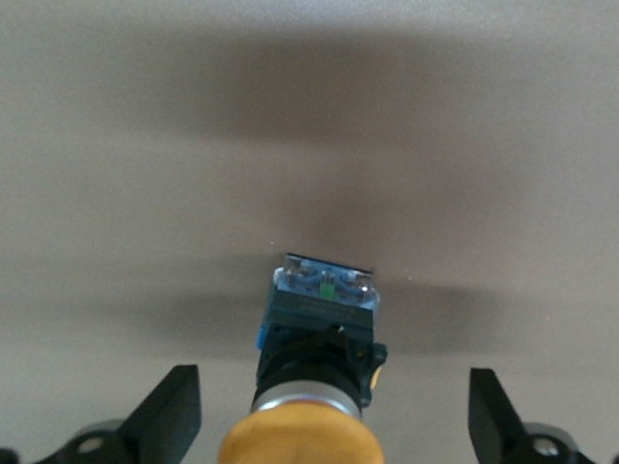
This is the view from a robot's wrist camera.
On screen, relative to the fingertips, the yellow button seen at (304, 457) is lower.
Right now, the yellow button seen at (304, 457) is 6 centimeters from the gripper tips.
